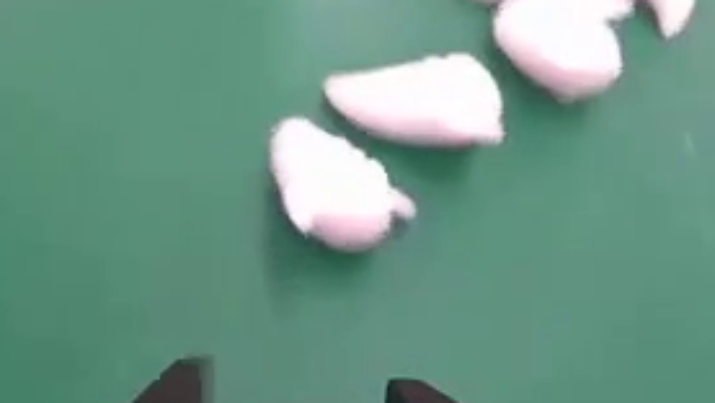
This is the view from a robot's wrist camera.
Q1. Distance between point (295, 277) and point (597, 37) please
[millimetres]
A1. 82

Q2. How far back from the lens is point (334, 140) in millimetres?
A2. 144

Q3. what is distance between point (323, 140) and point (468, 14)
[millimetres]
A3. 62

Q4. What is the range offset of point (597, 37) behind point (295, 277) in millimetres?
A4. 41

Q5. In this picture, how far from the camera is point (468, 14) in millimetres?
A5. 190

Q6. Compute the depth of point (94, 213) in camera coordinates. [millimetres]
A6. 135

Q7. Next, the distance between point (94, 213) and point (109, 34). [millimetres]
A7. 47

